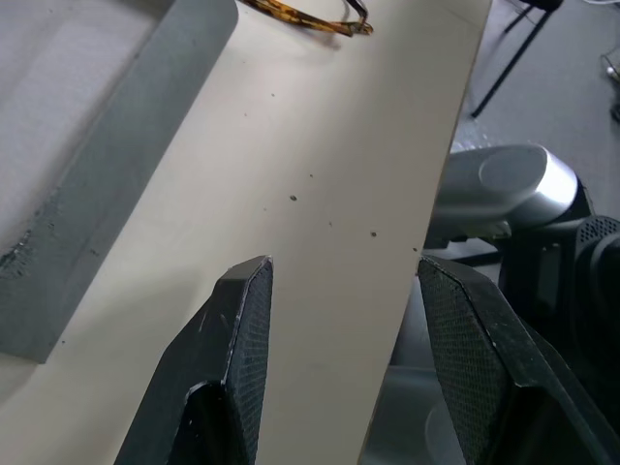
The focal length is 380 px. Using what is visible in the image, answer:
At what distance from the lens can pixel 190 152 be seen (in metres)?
0.153

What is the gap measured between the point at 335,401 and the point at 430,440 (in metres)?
0.184

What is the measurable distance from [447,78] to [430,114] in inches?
1.21

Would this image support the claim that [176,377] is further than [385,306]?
No

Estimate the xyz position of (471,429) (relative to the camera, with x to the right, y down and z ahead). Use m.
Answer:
(0.030, 0.037, 0.071)

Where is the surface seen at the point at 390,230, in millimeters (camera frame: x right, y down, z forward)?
(34, -2, 162)

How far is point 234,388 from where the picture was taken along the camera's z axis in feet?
0.208

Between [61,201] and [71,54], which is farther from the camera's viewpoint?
[71,54]

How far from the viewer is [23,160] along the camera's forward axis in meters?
0.137

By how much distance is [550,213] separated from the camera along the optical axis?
344mm

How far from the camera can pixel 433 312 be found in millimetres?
96

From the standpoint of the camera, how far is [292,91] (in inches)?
7.03

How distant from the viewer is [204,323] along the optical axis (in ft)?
0.234

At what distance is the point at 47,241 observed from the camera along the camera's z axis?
10.2 cm

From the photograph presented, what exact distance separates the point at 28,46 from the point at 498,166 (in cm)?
37.3

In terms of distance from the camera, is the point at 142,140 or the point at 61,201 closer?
the point at 61,201

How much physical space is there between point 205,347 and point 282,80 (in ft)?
0.479
